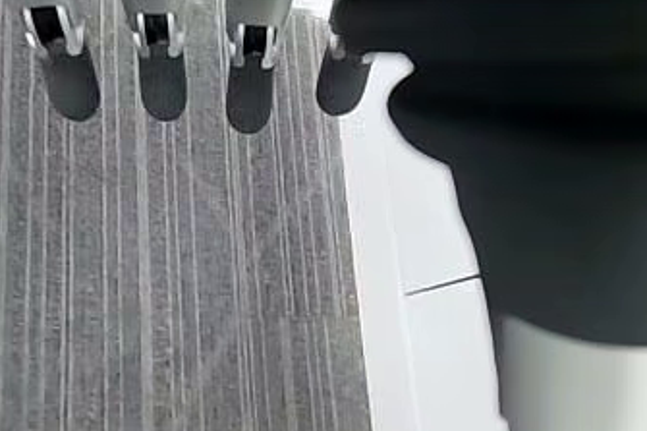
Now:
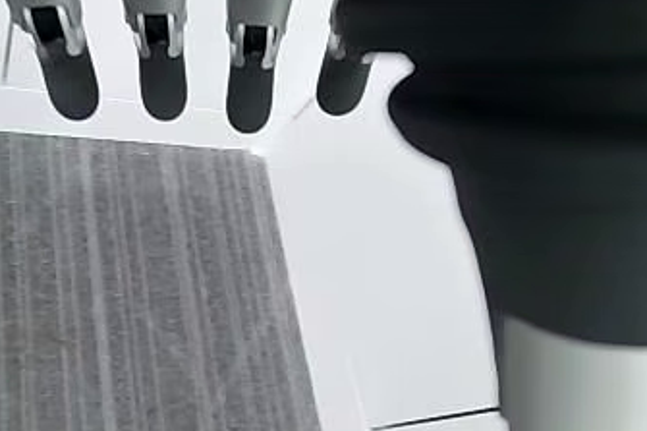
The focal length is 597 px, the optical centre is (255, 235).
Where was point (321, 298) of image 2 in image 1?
[370, 165]
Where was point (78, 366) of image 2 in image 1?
[118, 202]
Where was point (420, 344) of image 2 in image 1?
hidden
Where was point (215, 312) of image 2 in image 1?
[259, 170]
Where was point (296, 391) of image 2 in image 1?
[334, 257]
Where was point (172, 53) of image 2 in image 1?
on the gripper
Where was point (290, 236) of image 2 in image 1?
hidden
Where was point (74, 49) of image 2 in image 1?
on the gripper
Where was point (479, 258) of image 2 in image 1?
on the gripper
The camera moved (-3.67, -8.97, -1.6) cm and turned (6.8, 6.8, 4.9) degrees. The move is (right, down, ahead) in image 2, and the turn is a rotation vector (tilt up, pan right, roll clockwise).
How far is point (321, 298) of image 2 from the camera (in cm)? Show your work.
Same point in image 1: (370, 165)
Lens distortion: small
Without the rotation = (370, 165) rotated by (-6.8, -6.8, -4.9) degrees = (294, 230)
Shift in y = 230 - 298 = -68 px
Pixels from centre = 230 - 235 = -5 px
Depth = (focal length × move down - pixels from centre × move ahead) / shift = (597 × (-8.97) - (-5) × (-1.6)) / (-68) = (-5355.09 - 8) / (-68) = -5363.09 / (-68) = 78.9 cm
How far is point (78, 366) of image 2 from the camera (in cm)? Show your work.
Same point in image 1: (118, 202)
Lens distortion: small
Without the rotation = (118, 202) rotated by (-6.8, -6.8, -4.9) degrees = (41, 288)
Shift in y = 288 - 366 = -78 px
Pixels from centre = 288 - 235 = 53 px
Depth = (focal length × move down - pixels from centre × move ahead) / shift = (597 × (-8.97) - 53 × (-1.6)) / (-78) = (-5355.09 - (-84.8)) / (-78) = -5270.29 / (-78) = 67.6 cm
